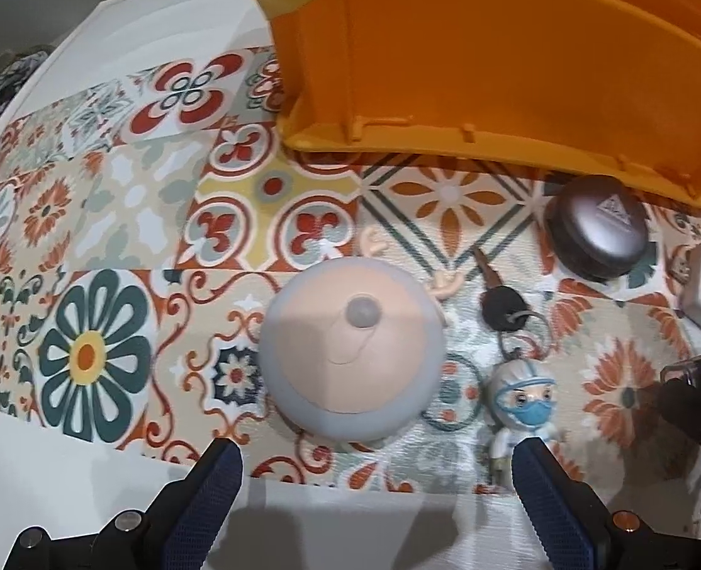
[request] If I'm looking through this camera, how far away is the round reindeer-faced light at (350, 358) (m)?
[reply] 0.129 meters
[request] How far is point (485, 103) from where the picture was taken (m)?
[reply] 0.169 meters
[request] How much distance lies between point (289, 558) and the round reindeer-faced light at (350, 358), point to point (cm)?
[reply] 9.1 centimeters
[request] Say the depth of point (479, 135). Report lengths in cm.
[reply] 18.7 centimeters
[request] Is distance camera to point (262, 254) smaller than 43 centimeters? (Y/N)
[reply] Y
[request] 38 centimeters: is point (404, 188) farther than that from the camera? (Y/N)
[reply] N
